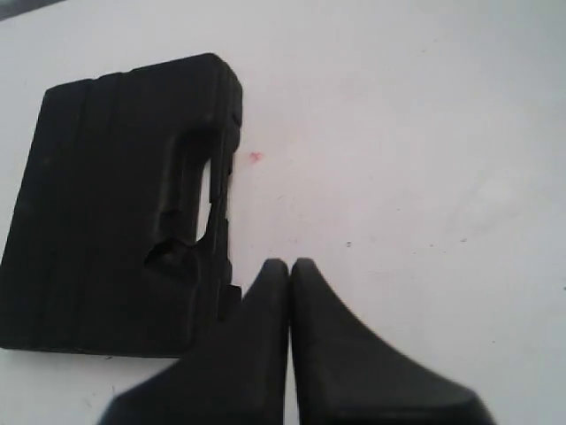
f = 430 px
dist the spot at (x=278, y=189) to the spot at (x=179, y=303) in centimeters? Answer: 13
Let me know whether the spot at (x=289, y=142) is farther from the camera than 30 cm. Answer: Yes.
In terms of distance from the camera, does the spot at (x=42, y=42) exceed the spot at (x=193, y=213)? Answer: Yes.
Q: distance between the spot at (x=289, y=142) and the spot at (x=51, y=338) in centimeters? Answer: 26
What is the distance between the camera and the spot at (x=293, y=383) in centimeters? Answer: 34
